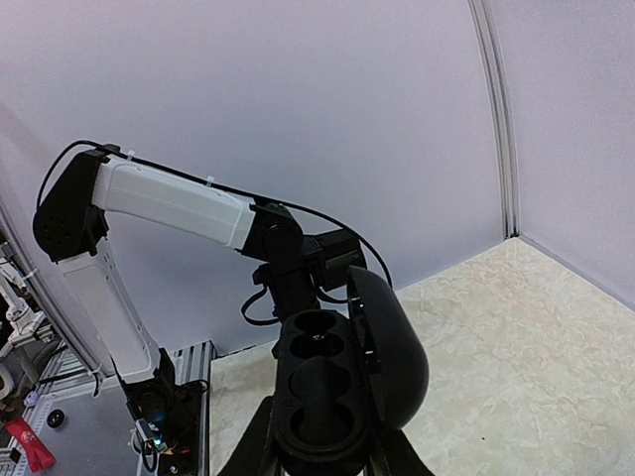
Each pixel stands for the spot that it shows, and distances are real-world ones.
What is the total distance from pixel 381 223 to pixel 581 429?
49.5 centimetres

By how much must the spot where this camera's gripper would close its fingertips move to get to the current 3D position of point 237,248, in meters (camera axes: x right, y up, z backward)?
(-0.093, 0.039, -0.280)

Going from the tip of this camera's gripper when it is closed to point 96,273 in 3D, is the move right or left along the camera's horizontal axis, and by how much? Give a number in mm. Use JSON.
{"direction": "left", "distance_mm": 263}

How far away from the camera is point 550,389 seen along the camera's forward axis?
1.144 ft

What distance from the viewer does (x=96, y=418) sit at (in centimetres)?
51.8

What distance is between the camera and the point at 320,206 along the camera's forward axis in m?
0.61

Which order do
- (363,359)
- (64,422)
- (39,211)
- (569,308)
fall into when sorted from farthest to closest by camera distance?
(64,422) → (569,308) → (39,211) → (363,359)

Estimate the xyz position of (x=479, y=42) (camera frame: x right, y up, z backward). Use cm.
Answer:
(32.0, 38.8, -54.6)

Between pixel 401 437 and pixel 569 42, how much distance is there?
594 millimetres

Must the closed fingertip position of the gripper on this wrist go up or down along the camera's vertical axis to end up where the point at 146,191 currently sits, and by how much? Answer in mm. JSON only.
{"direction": "up", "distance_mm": 100}

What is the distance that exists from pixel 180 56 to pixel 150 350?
17.71 inches

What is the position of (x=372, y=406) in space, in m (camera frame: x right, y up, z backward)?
(0.013, -0.040, -0.072)

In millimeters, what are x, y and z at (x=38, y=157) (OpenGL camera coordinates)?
(-511, 145, -457)

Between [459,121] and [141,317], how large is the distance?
2.495ft

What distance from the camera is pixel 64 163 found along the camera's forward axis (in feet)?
1.55

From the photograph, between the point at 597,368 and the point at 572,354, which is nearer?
the point at 597,368

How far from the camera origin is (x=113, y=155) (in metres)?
0.33

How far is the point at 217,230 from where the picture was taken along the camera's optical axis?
0.36 metres

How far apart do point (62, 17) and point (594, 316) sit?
102.1cm

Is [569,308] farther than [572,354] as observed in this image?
Yes

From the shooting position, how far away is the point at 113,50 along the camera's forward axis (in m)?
0.43

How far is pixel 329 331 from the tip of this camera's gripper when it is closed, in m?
0.03

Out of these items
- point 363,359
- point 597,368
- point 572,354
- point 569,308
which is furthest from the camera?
point 569,308

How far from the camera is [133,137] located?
0.49 meters

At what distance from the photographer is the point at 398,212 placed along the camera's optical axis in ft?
2.13

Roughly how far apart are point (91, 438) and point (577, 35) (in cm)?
109.1

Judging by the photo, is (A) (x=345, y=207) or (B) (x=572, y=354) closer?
(B) (x=572, y=354)
